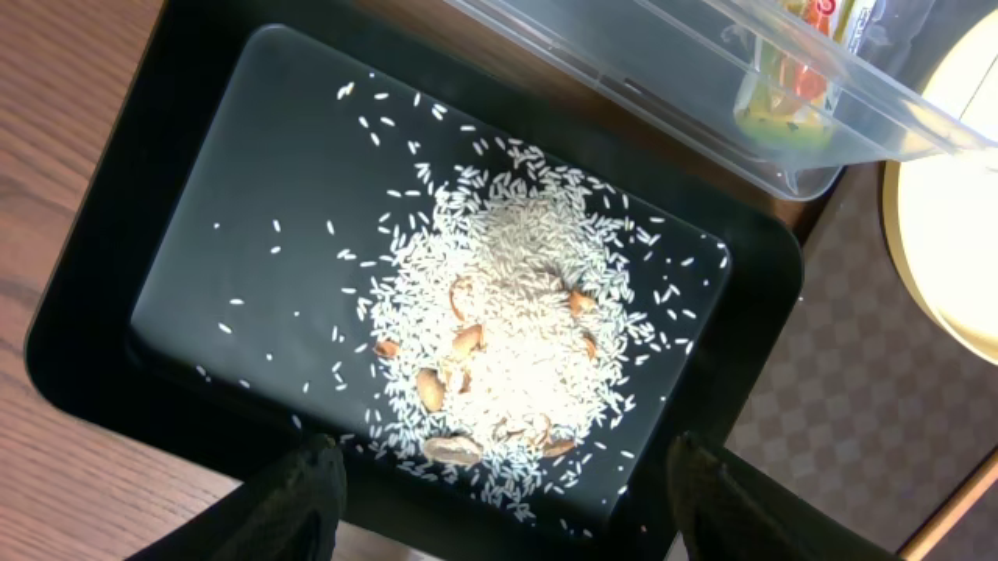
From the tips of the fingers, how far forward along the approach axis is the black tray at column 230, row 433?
About 9.7 cm

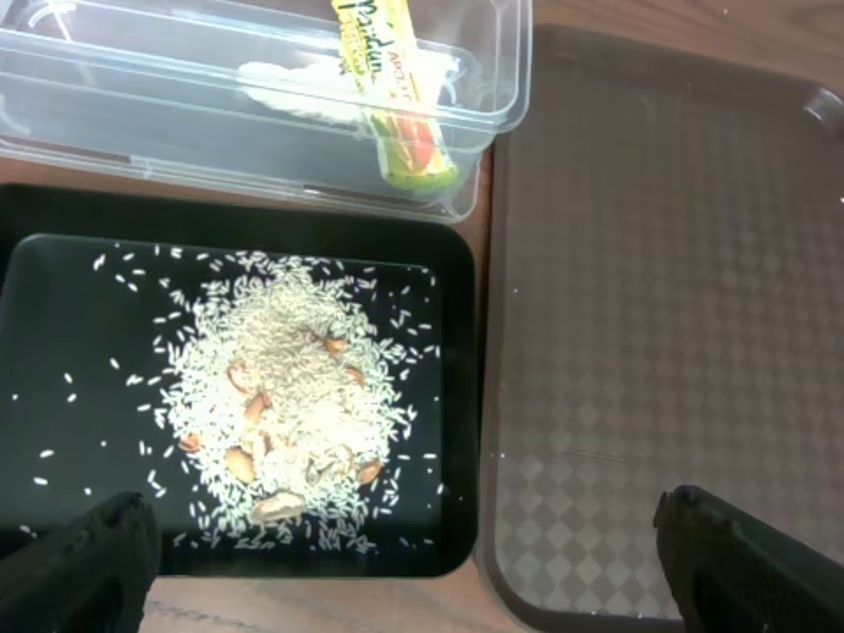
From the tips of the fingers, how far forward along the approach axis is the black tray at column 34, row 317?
About 20.6 cm

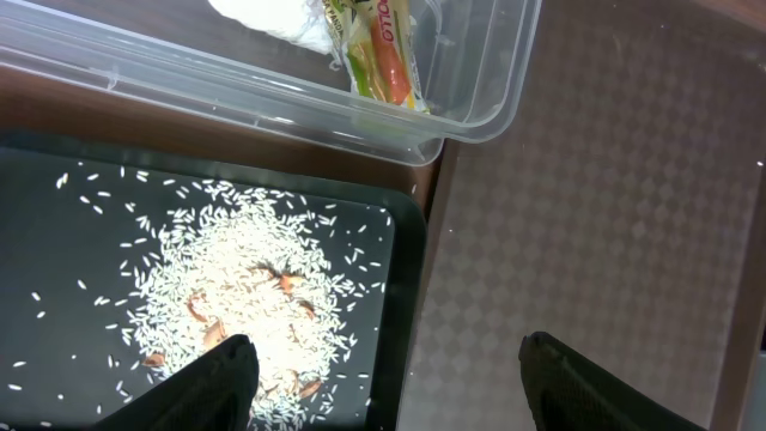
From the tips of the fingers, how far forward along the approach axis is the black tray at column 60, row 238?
About 12.3 cm

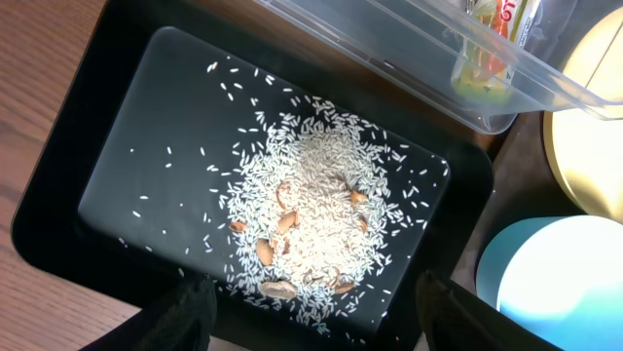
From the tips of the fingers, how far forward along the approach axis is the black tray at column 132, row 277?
About 9.6 cm

